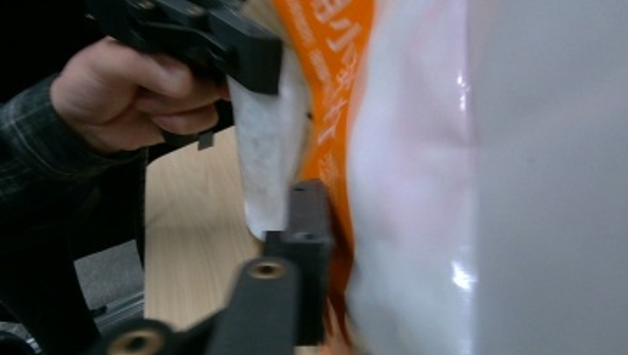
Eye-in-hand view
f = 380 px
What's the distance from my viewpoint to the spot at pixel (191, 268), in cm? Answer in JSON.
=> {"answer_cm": 30.4}
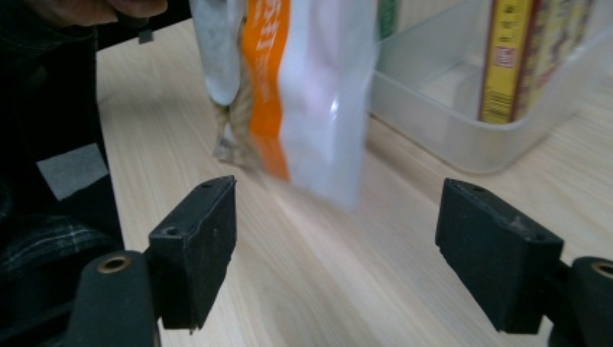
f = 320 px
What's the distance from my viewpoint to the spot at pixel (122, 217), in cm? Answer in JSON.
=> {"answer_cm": 23.4}
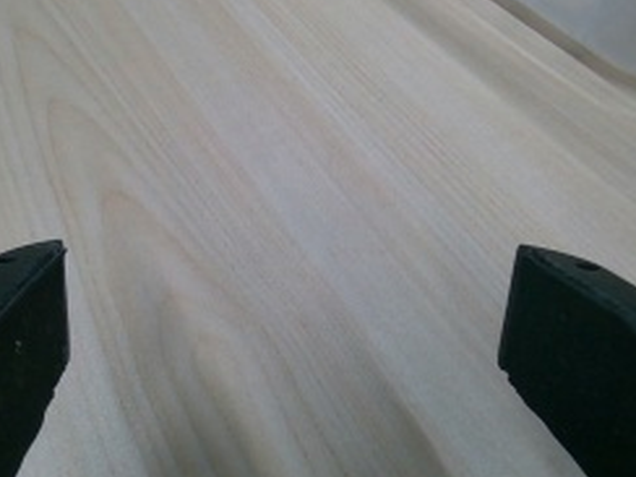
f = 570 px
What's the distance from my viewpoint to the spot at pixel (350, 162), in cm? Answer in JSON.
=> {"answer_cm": 16.4}
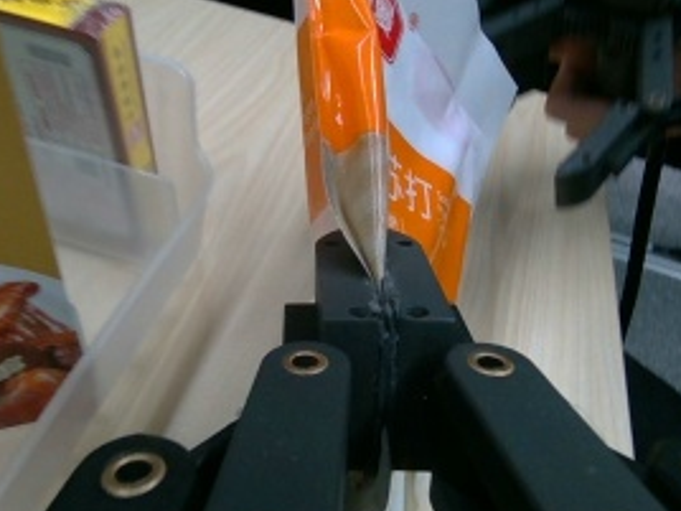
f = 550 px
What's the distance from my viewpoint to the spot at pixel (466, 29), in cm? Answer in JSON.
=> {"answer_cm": 17.8}
